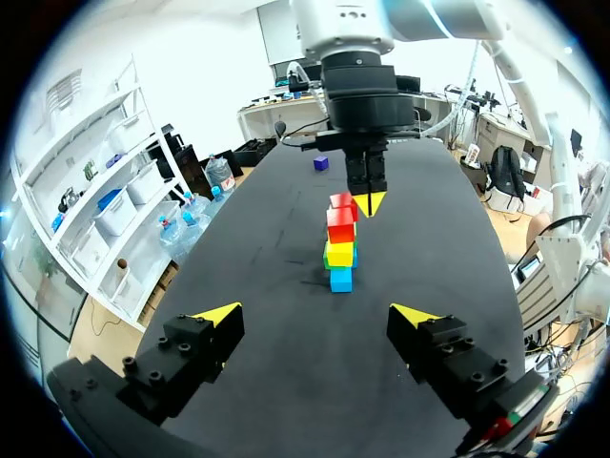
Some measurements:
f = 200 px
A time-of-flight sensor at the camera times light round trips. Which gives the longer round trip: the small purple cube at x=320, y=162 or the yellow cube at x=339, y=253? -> The small purple cube.
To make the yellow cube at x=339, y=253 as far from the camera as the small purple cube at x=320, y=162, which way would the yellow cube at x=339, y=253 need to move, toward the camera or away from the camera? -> Away from the camera.
